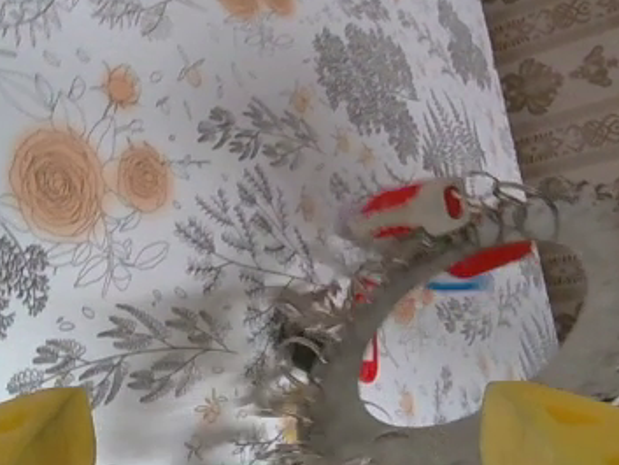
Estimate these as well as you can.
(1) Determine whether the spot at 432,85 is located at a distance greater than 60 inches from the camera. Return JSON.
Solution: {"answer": false}
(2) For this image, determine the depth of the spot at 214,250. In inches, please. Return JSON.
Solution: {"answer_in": 12.0}
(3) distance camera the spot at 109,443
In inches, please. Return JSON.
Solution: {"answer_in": 9.4}
